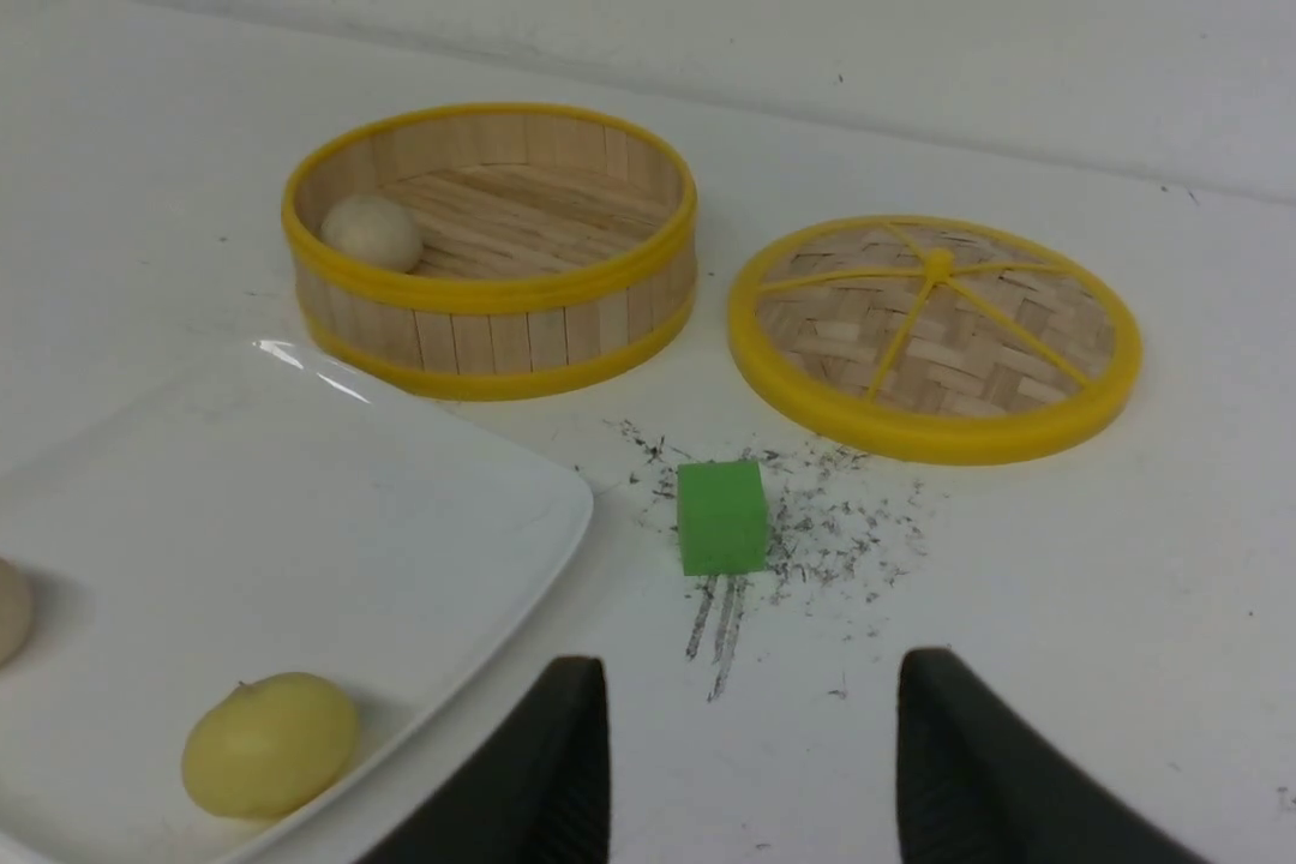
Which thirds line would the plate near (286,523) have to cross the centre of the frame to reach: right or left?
right
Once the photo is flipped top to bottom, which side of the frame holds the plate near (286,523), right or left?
left
